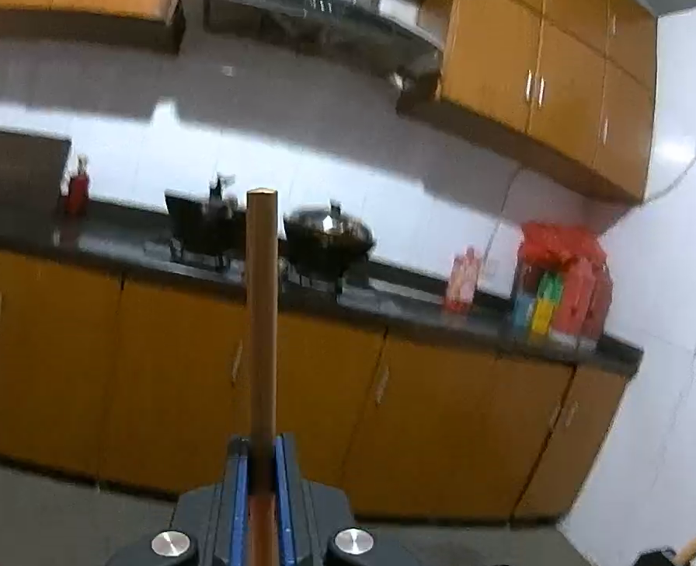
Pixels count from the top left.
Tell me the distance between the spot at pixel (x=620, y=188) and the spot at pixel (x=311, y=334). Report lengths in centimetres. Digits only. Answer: 153
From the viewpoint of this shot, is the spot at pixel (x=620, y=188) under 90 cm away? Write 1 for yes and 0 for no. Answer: 0
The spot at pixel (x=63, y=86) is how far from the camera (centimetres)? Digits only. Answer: 150
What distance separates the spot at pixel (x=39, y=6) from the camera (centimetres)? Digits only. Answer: 112
